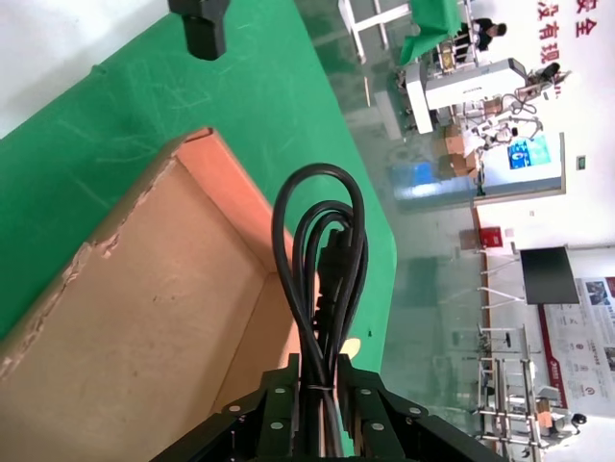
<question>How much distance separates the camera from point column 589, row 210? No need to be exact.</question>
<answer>Roughly 20 feet</answer>
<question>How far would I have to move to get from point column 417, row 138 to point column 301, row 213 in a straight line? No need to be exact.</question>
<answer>Roughly 15 feet</answer>
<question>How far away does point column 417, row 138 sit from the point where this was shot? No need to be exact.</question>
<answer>Roughly 15 feet</answer>
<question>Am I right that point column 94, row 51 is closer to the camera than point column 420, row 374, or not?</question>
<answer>Yes</answer>
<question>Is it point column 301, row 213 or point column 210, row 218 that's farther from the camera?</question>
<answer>Point column 301, row 213</answer>
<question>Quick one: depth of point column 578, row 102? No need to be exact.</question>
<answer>Roughly 17 feet</answer>
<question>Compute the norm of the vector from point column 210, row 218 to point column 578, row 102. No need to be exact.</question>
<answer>Roughly 21 feet</answer>
